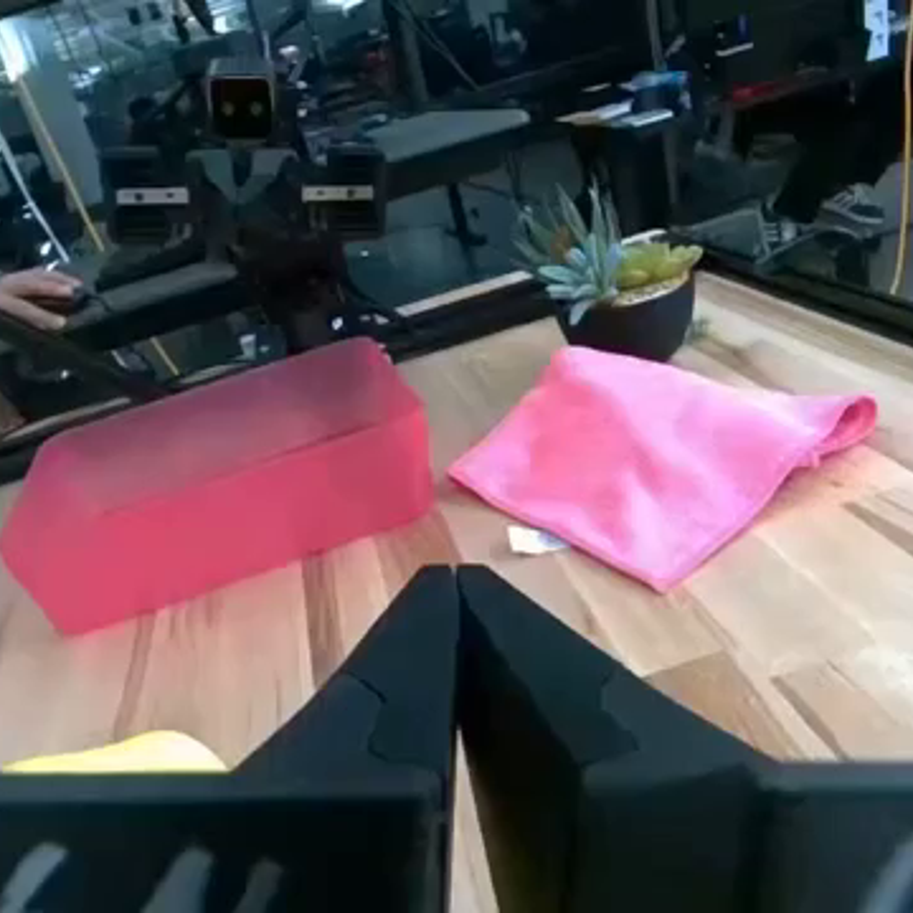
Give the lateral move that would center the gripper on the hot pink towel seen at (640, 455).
Right by 13.1 centimetres
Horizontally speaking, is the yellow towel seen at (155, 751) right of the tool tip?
No
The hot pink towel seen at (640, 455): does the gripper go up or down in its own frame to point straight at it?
Down
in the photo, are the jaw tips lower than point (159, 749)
No
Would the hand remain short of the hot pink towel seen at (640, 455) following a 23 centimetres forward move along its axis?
Yes
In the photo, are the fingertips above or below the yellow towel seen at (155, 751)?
Above
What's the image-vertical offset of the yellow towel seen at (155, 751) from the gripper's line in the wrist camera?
Down by 16.6 centimetres
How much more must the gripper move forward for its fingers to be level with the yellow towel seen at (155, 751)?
Approx. 16.8 centimetres
